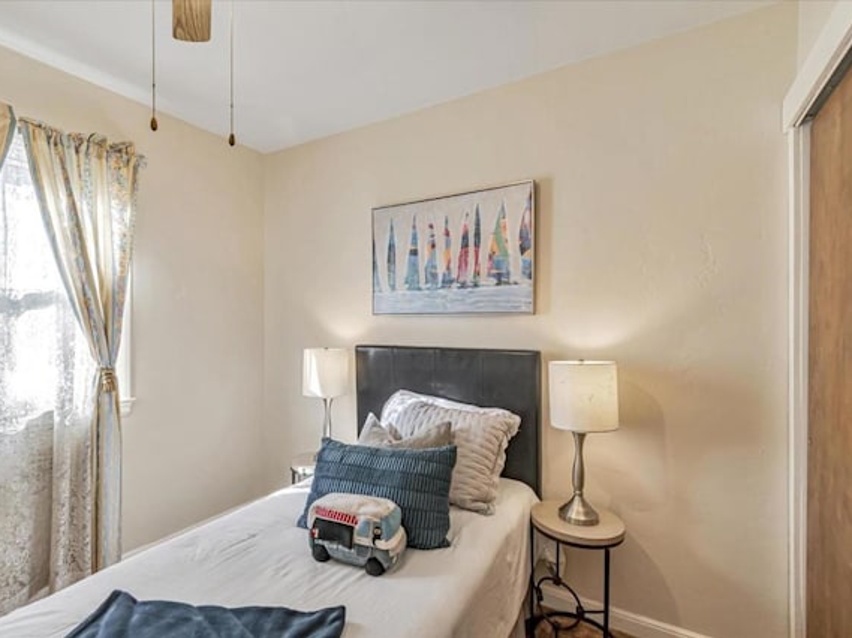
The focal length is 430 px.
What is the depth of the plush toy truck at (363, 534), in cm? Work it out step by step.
Endpoints: (308, 534), (406, 534)
Actual size ≈ 31.1 cm
Size in pixels = 406 − 308 = 98 px
Depth = focal length × actual size ÷ size in pixels = 430 × 31.1 ÷ 98 = 136.5 cm
